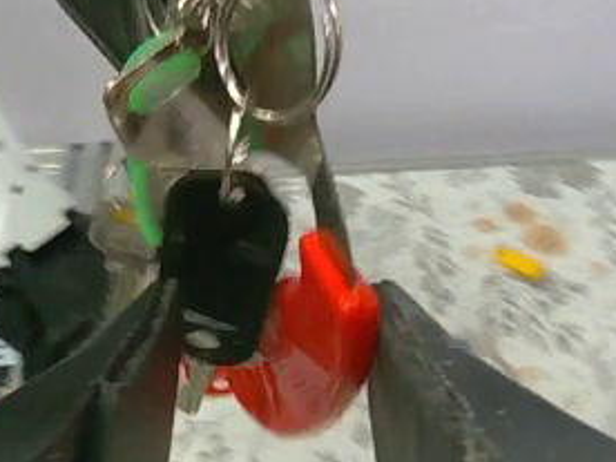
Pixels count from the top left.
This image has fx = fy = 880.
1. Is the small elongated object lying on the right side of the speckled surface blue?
No, the small elongated object on the right side of the surface is yellow.
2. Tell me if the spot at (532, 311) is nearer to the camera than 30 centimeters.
No.
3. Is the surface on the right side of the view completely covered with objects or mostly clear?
Mostly clear.
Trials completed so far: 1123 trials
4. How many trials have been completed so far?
A total of 1123 trials have been completed so far.
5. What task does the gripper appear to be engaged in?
The gripper appears to be handling a bunch of keys over a work surface.
